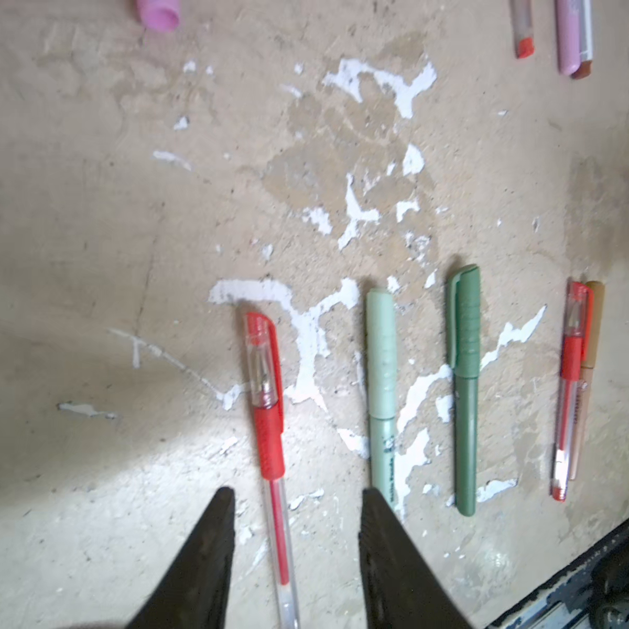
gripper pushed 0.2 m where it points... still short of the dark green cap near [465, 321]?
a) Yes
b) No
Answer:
b) No
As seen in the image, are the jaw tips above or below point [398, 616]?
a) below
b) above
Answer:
b) above
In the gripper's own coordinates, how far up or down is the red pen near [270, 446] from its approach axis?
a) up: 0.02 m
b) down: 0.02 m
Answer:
b) down: 0.02 m
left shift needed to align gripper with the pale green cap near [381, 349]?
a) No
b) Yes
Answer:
a) No
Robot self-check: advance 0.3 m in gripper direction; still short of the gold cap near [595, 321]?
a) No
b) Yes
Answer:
a) No
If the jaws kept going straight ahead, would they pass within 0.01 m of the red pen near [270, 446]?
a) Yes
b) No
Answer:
b) No
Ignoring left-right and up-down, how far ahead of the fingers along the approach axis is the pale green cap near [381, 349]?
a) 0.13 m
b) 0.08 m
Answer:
b) 0.08 m
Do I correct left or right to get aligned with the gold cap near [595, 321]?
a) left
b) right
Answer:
b) right
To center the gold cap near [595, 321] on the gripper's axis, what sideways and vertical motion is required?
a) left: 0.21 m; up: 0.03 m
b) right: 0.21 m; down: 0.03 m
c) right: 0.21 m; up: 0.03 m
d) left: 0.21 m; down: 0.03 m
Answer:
b) right: 0.21 m; down: 0.03 m
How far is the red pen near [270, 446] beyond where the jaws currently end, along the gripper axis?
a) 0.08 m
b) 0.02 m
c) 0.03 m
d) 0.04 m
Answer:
d) 0.04 m
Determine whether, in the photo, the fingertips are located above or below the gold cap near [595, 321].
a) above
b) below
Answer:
b) below
